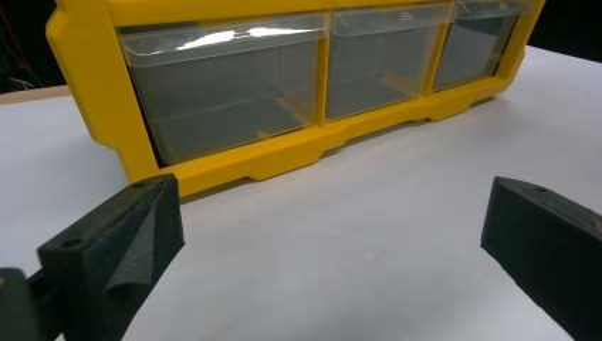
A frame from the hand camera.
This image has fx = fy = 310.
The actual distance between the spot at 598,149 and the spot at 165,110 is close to 35.9cm.
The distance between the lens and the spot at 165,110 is 17.8cm.
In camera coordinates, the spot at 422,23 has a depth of 23.0cm.
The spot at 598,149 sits 27.4cm from the camera.
